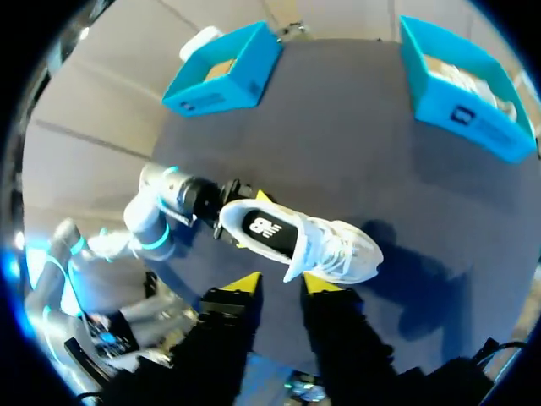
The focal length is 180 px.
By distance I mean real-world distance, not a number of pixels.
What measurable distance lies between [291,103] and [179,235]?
0.51 m

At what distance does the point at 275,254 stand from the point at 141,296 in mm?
2652

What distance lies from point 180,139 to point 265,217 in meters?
0.51

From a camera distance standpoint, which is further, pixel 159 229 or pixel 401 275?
pixel 159 229

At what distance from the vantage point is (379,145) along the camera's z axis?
0.31 metres

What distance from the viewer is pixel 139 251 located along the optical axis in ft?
1.15

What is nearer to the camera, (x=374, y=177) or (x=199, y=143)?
(x=374, y=177)

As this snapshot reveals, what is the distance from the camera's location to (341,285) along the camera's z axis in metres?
0.30

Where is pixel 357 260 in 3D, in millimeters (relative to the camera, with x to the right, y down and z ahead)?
(112, 79, 242)

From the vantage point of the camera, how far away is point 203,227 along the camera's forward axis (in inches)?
17.99

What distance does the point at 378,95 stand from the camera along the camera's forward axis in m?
0.31

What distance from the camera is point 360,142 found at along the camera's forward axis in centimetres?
32.5

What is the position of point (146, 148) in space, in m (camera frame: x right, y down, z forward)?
(-1.253, -0.551, 1.224)

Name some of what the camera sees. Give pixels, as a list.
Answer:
- shoe [296,241]

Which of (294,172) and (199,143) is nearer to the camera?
(294,172)

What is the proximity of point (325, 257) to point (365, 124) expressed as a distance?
28.7 centimetres

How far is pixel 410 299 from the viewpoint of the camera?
24.9 cm

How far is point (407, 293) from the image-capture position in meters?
0.25
